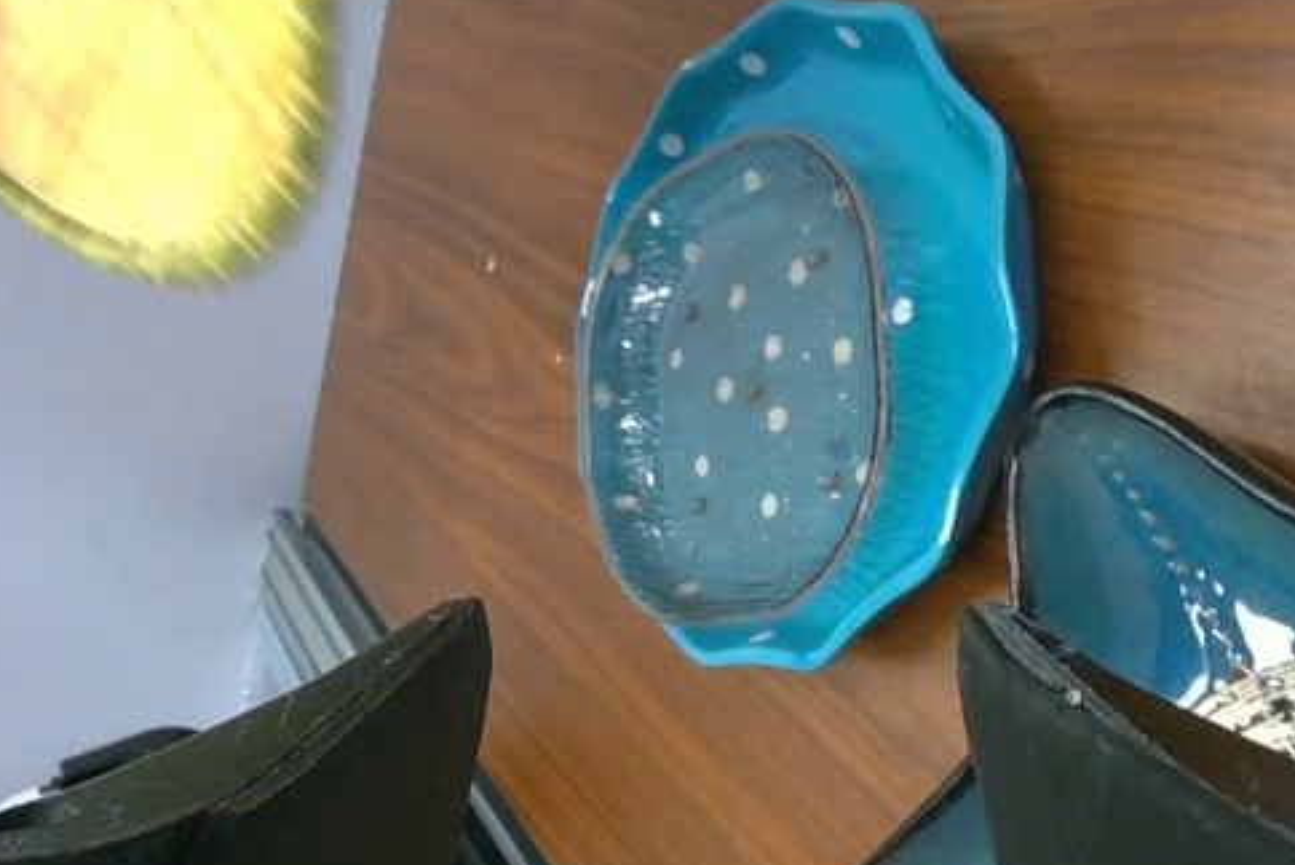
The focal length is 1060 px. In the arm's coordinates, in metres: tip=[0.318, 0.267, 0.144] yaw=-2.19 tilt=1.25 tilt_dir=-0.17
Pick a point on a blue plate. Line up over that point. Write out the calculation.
Blue plate: pixel (804, 330)
Where the gripper would land: (1146, 628)
Error right in the image: about -0.108 m
Error up in the image: about 0.089 m
Image right, in the arm's axes = (cos(yaw), sin(yaw)) = (cos(-2.19), sin(-2.19)) = (-0.580, -0.814)
Image up, in the arm's axes = (-sin(yaw), cos(yaw)) = (0.814, -0.580)
Move = error right * image right + error up * image up = -0.108 * (-0.580, -0.814) + 0.089 * (0.814, -0.580) = (0.135, 0.036) m
Goal = tip + move = (0.318, 0.267) + (0.135, 0.036) = (0.453, 0.303) m
Length of the move = sqrt(0.135^2 + 0.036^2) = 0.140 m
Lined up to begin with (within 0.02 m)? 0.140 >= 0.02, so no
